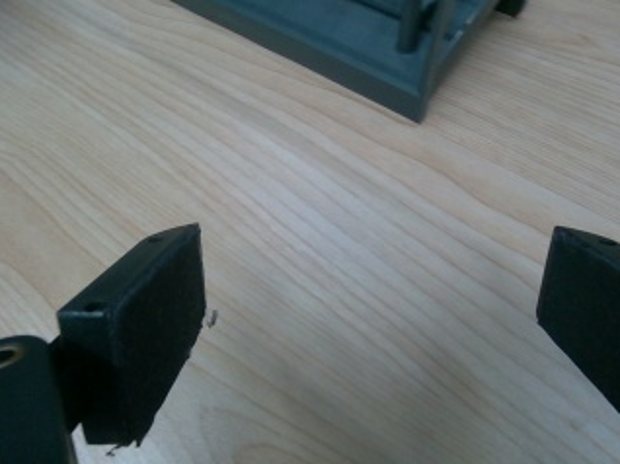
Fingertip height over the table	0.03 m
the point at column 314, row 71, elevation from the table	0.00 m
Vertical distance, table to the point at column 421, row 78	0.02 m
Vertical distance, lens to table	0.13 m
